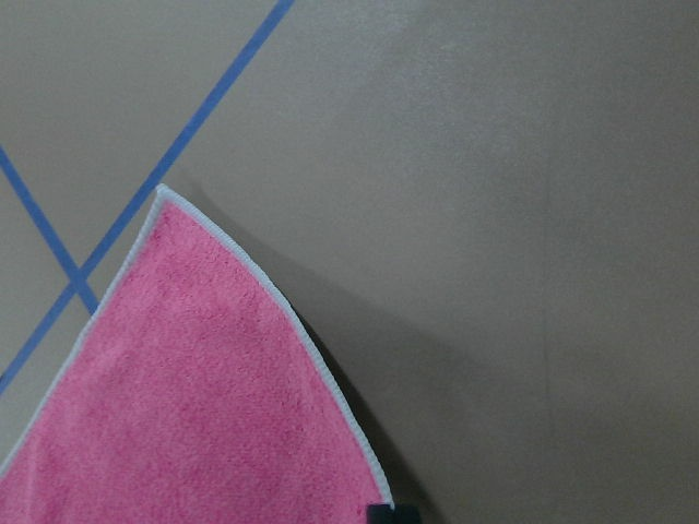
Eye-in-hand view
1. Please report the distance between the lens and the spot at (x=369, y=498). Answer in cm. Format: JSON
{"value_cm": 20.6}
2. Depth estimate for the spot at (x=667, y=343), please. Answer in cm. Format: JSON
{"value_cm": 17.8}
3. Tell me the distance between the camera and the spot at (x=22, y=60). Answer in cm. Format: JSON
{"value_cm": 39.8}
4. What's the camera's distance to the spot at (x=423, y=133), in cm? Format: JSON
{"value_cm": 23.4}
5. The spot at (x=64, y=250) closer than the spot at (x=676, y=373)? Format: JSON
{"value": false}
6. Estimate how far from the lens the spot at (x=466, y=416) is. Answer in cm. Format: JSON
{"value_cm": 20.3}
